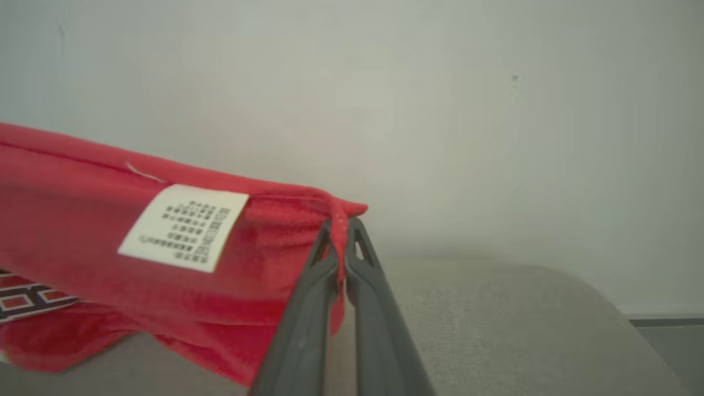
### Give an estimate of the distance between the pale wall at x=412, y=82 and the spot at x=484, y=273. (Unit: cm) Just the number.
24.9

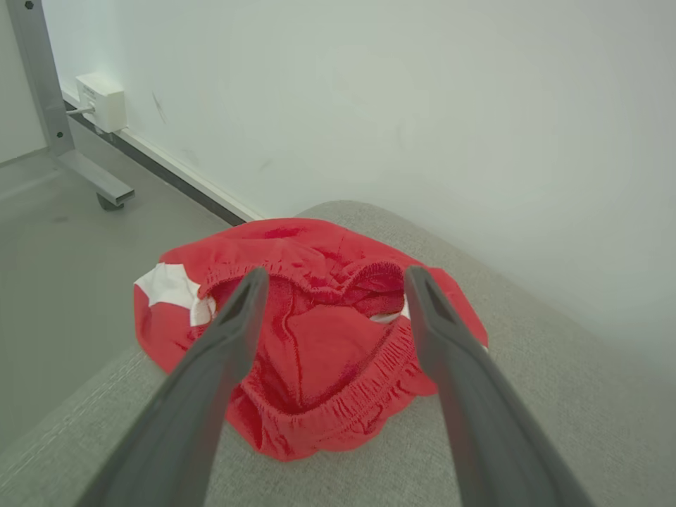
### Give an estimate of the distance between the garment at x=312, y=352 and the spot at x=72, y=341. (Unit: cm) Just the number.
45.3

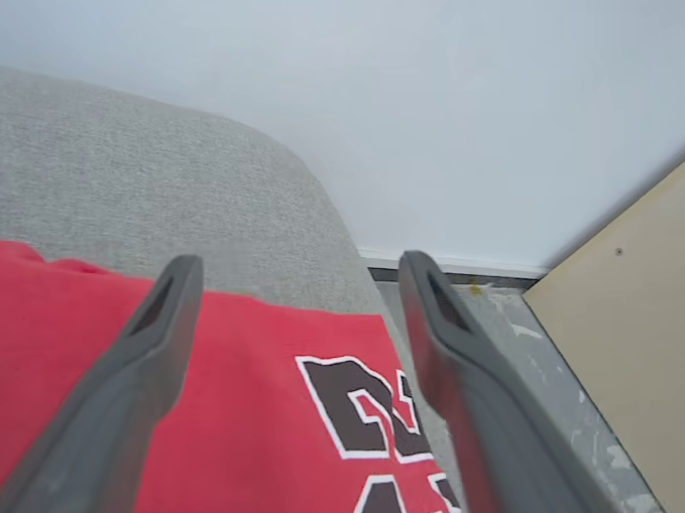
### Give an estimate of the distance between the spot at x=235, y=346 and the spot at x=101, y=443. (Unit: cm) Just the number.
10.2

